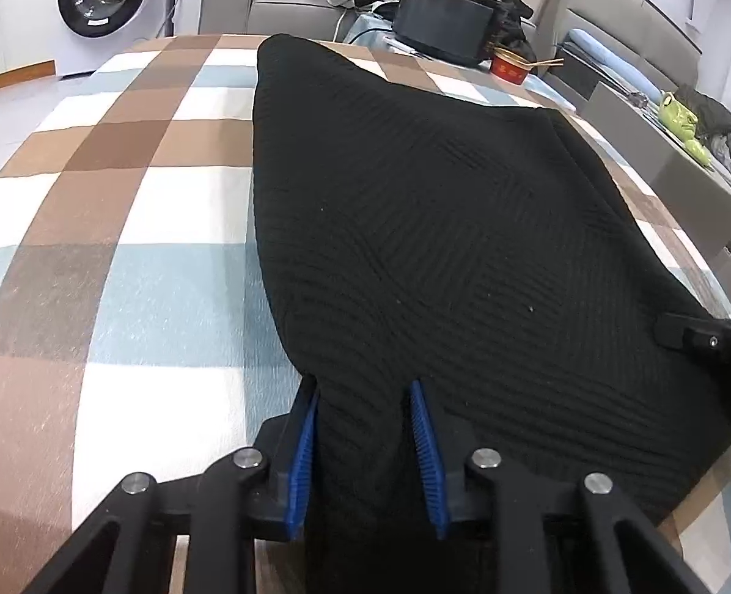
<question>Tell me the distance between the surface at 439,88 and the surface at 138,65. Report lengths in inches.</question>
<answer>13.6</answer>
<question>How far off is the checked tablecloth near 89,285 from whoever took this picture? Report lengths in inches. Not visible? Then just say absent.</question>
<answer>5.4</answer>
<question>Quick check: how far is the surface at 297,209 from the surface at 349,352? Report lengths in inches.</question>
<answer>2.6</answer>
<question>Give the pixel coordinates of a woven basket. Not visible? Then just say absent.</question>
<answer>absent</answer>
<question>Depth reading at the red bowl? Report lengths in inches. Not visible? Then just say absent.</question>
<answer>34.6</answer>
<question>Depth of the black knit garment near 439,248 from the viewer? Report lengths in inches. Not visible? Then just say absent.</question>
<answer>6.9</answer>
